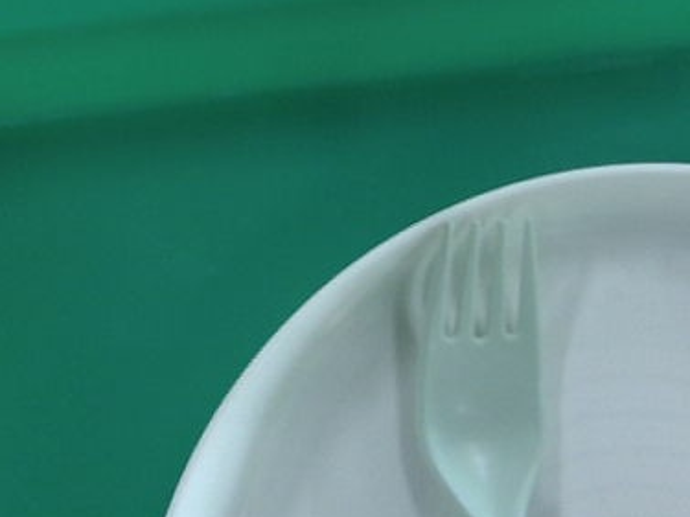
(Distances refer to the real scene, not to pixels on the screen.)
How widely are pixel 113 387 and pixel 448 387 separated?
0.07 m

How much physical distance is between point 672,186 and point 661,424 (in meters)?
0.05

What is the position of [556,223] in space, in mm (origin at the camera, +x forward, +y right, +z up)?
(155, 39, 6)

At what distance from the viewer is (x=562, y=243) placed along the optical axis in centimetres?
15.9

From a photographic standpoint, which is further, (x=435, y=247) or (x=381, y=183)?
(x=381, y=183)

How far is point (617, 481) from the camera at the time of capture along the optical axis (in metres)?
0.17

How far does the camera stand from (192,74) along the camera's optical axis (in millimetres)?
162

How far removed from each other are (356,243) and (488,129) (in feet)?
0.12

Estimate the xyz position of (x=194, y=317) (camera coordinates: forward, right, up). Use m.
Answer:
(0.175, -0.030, -0.012)

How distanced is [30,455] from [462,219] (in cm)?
9.8

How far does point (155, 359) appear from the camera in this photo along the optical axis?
0.574ft

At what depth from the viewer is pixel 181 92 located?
169 mm

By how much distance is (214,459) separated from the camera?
0.15m

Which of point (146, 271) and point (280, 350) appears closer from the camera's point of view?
point (280, 350)

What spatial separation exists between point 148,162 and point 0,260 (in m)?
0.04

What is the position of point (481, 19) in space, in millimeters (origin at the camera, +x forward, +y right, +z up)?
(152, 25, 43)

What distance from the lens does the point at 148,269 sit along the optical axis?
0.17 meters

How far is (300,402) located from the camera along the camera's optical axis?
0.533 ft

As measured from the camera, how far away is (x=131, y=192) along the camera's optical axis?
0.17m

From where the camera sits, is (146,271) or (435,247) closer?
(435,247)
